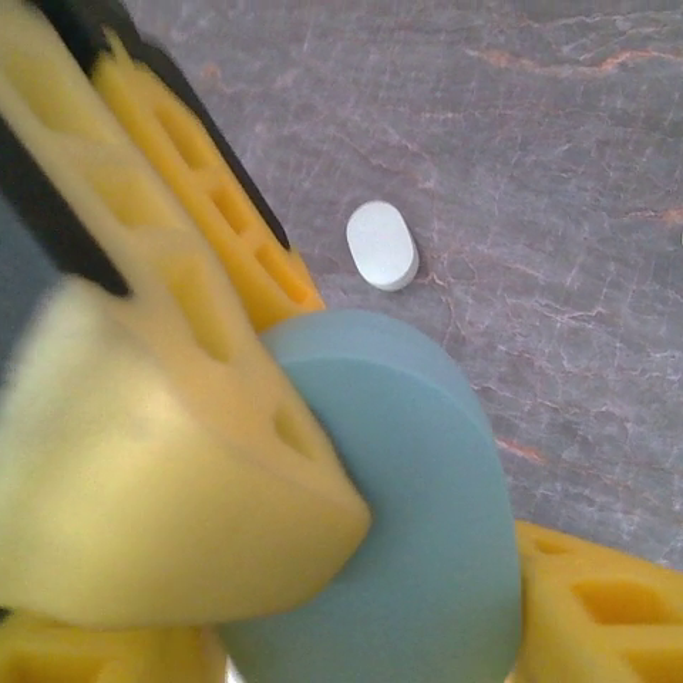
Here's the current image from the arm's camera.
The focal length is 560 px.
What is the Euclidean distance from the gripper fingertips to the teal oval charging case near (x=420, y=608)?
0.025 meters

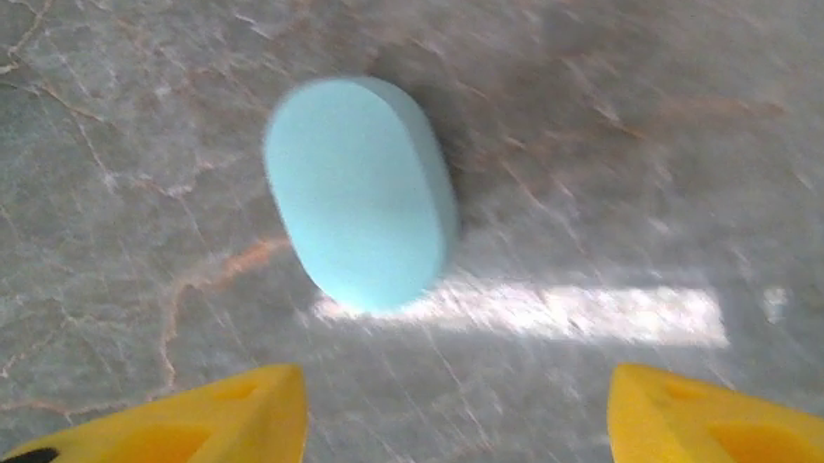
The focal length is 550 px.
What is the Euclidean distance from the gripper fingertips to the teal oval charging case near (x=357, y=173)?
0.057 meters

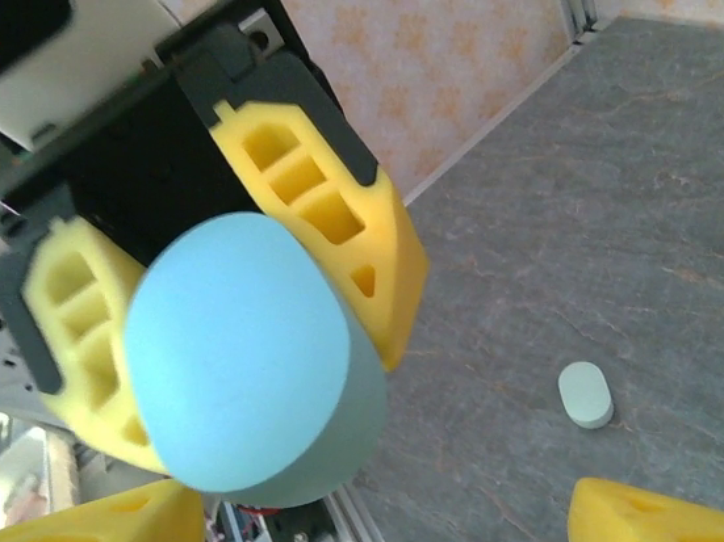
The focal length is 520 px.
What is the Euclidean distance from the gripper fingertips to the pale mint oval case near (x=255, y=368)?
0.036 meters

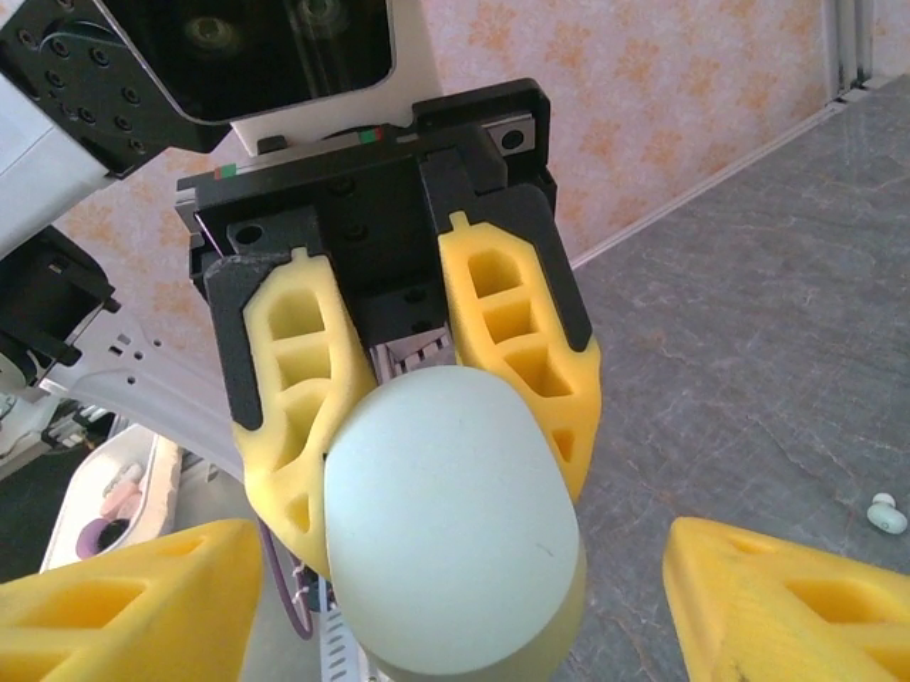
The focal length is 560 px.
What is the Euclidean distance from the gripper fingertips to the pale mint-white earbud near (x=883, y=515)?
0.397 meters

